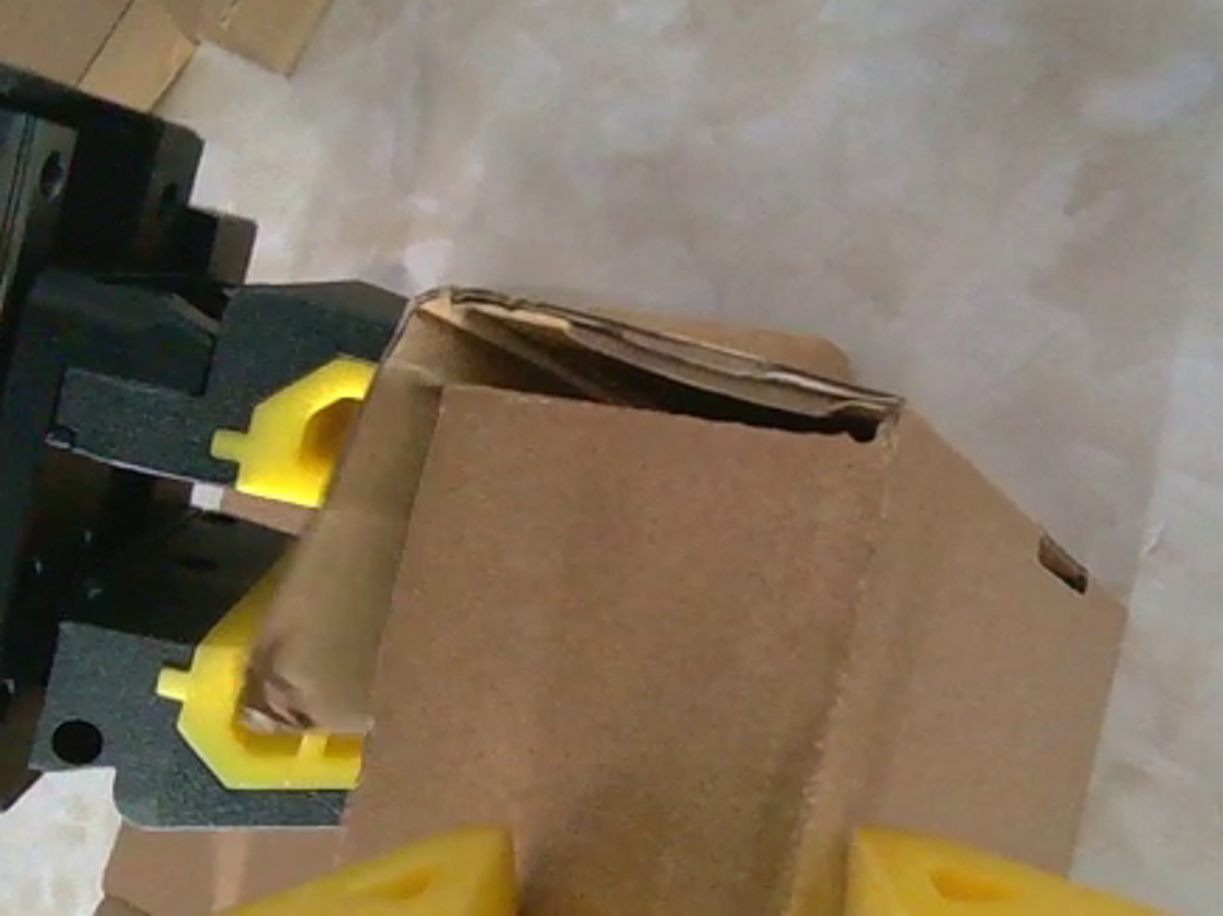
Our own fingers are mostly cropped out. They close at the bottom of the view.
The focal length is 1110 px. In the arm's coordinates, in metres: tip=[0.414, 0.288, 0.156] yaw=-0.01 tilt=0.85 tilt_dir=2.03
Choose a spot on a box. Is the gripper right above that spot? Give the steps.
Box: at (708, 596)
Where the gripper would land: (687, 884)
Gap right in the picture ≈ 0.006 m
Gap up in the picture ≈ 0.023 m
Picture right, in the arm's axes = (cos(yaw), sin(yaw)) = (cos(-0.01), sin(-0.01)) = (1.000, -0.010)
Picture up, in the arm's axes = (-sin(yaw), cos(yaw)) = (0.010, 1.000)
Move = gap right · picture right + gap up · picture up = 0.006 · (1.000, -0.010) + 0.023 · (0.010, 1.000) = (0.006, 0.023) m
Goal = tip + move = (0.414, 0.288) + (0.006, 0.023) = (0.420, 0.311) m
Distance to move = √(0.006² + 0.023²) = 0.024 m
Lined up (within 0.02 m)? 0.024 ≥ 0.02, so no
